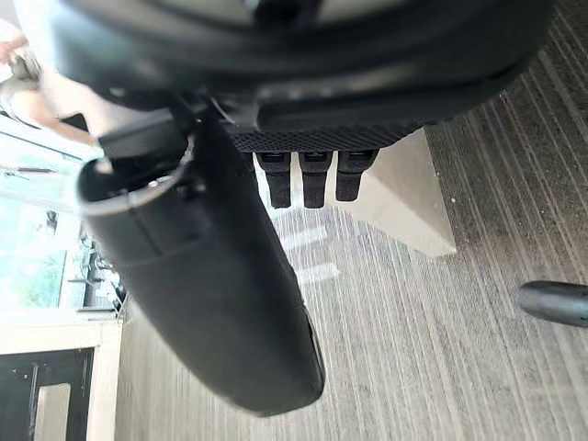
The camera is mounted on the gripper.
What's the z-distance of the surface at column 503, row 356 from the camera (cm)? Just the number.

53.2

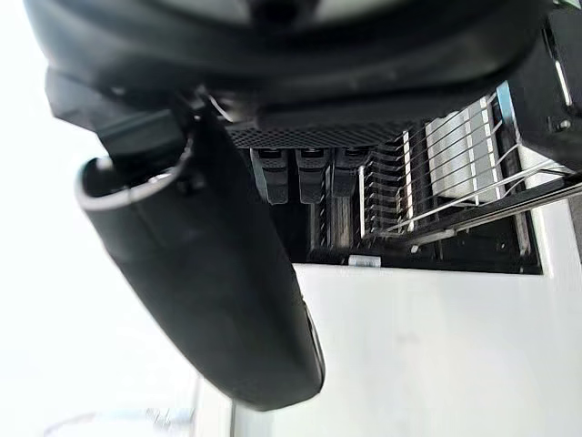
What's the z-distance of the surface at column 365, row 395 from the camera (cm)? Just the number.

40.1

